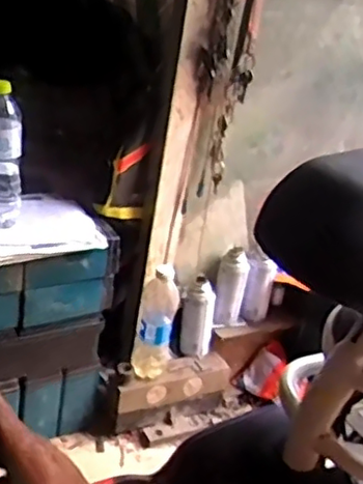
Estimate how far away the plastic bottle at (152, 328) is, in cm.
125.0
